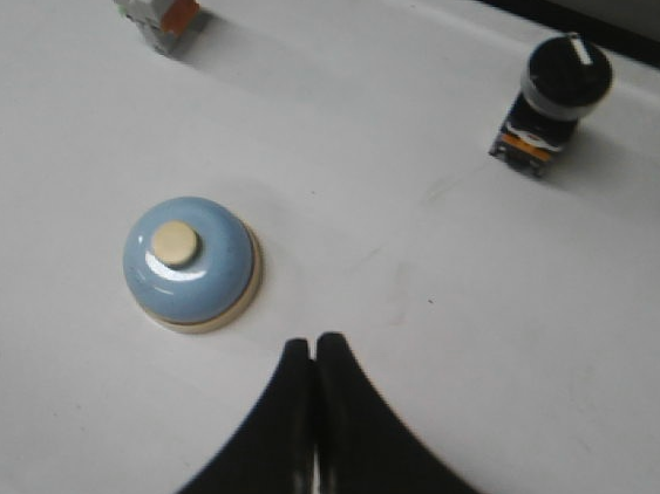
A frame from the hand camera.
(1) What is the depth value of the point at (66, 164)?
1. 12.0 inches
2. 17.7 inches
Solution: 1
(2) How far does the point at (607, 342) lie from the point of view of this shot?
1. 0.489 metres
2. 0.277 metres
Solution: 2
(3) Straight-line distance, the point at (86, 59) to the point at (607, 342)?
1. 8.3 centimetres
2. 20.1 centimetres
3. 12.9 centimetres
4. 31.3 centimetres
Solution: 4
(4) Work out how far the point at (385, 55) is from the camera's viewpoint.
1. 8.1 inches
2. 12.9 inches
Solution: 2
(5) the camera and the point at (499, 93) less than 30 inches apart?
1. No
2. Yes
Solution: 2
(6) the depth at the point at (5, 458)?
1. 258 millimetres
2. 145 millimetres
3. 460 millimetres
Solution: 1
